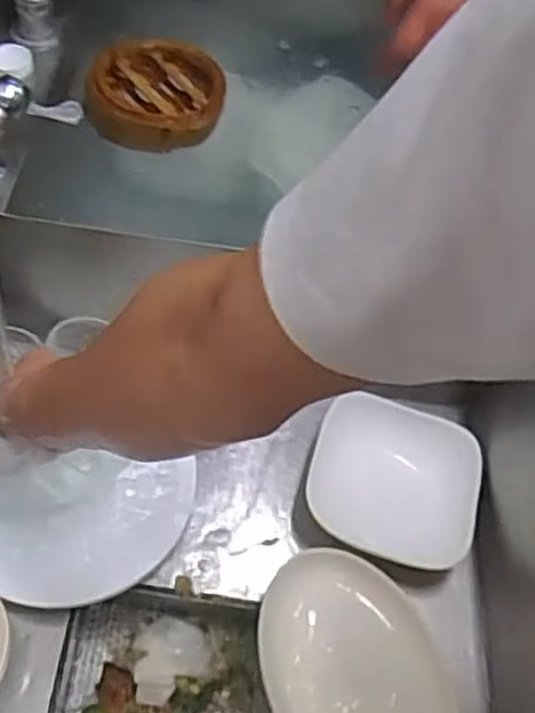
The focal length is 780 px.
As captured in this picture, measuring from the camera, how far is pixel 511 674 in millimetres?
686

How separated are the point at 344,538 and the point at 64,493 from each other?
25.2 centimetres

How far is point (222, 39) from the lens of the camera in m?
0.941

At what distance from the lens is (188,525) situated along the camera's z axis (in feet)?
2.335

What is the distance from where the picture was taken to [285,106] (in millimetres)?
794

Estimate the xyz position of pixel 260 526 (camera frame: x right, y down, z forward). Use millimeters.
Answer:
(-9, 154, 736)

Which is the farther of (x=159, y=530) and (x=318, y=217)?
(x=159, y=530)

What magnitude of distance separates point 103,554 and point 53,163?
14.98 inches

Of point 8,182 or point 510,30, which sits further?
point 8,182

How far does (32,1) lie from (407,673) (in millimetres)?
700

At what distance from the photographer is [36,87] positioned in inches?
29.33

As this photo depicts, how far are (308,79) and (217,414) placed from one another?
2.030 ft

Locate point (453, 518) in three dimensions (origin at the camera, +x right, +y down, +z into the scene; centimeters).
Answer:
(15.8, 13.7, 70.4)

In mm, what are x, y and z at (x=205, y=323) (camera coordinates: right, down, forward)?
(-28, -15, 341)

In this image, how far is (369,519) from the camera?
702 mm

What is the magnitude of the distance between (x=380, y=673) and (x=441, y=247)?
0.526 m

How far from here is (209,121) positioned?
0.768 metres

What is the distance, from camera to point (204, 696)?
70.4 centimetres

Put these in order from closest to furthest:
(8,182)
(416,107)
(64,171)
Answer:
(416,107) → (8,182) → (64,171)

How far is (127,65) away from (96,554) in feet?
1.668

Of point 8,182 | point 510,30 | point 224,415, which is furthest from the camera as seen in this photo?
point 8,182

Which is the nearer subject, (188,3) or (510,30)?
(510,30)

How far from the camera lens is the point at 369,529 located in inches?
27.64
